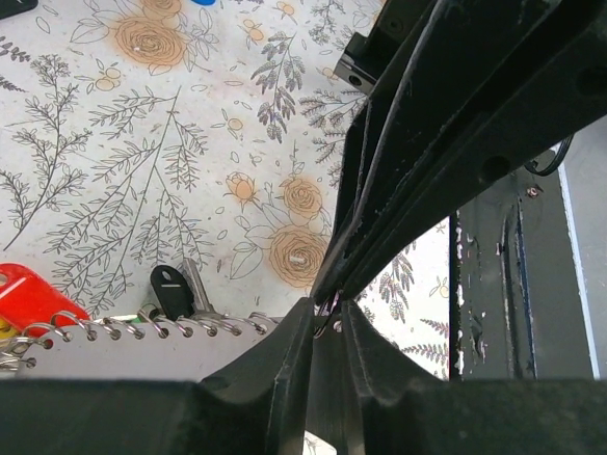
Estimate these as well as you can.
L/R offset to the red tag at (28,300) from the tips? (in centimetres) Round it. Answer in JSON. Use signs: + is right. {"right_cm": -12}
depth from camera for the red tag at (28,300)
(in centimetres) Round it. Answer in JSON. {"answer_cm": 16}
